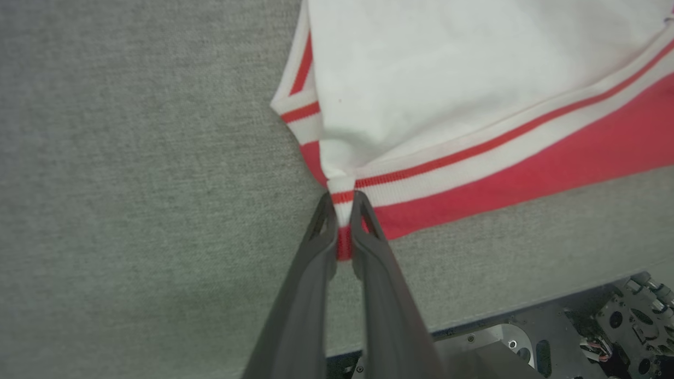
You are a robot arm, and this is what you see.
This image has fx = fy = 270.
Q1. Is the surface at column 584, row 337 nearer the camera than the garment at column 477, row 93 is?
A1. no

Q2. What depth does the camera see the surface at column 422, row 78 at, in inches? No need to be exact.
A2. 4in from the camera.

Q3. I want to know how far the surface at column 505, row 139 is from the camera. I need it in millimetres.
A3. Close to 105mm.

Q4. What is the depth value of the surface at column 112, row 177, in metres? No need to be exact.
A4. Around 0.09m.

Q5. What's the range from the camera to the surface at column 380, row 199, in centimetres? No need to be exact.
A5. I'd say 10cm.

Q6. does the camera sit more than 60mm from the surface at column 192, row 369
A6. yes

